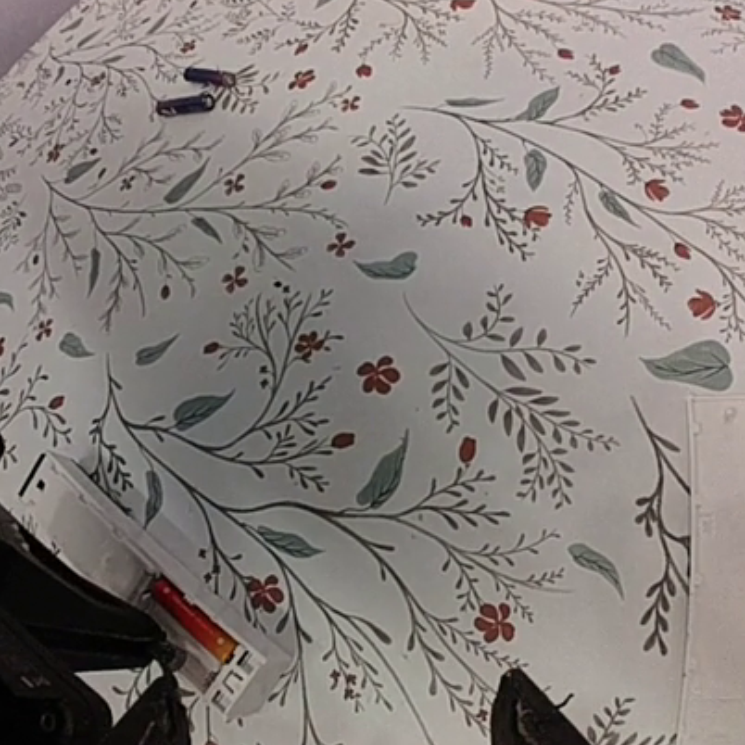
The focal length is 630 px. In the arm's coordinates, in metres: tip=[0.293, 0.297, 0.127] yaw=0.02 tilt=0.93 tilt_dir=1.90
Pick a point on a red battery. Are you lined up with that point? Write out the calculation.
Red battery: at (197, 623)
Where the gripper would land if it went straight down: (472, 670)
Offset right in the image ≈ -0.096 m
Offset up in the image ≈ 0.019 m
Image right, in the arm's axes = (cos(yaw), sin(yaw)) = (cos(0.02), sin(0.02)) = (1.000, 0.020)
Image up, in the arm's axes = (-sin(yaw), cos(yaw)) = (-0.020, 1.000)
Move = offset right × image right + offset up × image up = -0.096 × (1.000, 0.020) + 0.019 × (-0.020, 1.000) = (-0.096, 0.017) m
Goal = tip + move = (0.293, 0.297) + (-0.096, 0.017) = (0.197, 0.314) m
Distance to move = √((-0.096)² + 0.017²) = 0.097 m
Lined up (within 0.02 m)? 0.097 ≥ 0.02, so no
